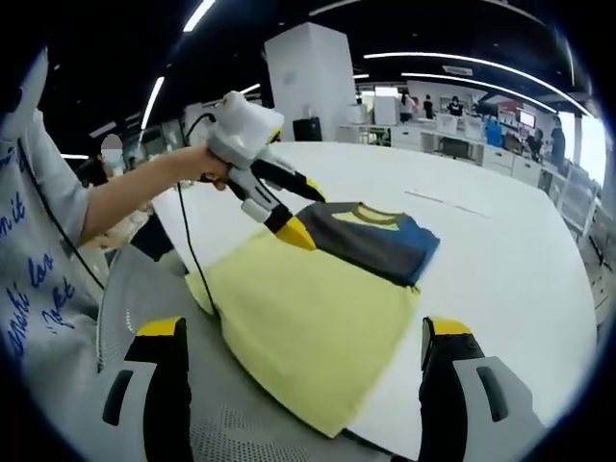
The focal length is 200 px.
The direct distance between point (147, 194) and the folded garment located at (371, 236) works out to 39.4 cm.
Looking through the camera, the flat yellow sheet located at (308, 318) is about 26.9 cm away.
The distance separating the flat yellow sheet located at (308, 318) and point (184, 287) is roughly 25.1 cm.
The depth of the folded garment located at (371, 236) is 39.4 cm.
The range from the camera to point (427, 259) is 31.2 cm.
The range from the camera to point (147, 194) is 21.3 cm.
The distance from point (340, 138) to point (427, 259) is 302.5 cm.
